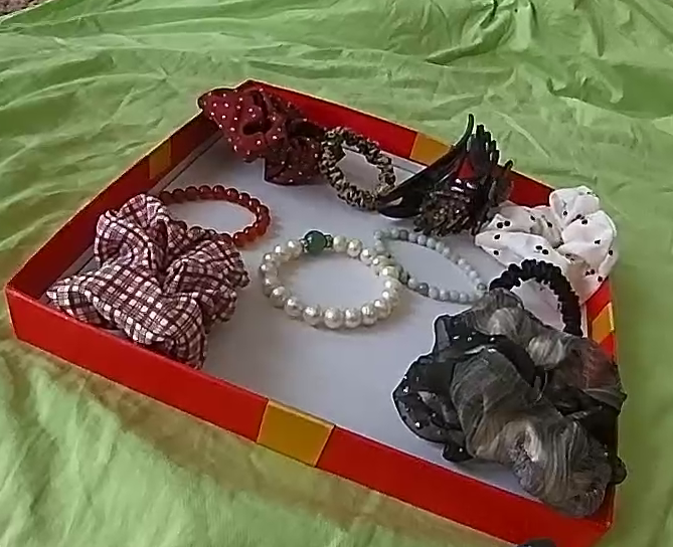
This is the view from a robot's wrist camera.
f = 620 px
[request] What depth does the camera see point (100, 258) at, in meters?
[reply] Estimated at 0.264m.
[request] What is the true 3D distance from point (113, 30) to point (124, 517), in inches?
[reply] About 20.2in apart.
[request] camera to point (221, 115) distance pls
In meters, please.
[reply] It's roughly 0.355m from the lens.
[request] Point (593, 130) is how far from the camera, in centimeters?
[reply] Estimated at 58.7cm.
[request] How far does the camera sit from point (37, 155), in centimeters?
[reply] The depth is 33.9cm.
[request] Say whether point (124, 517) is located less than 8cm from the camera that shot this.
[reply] No
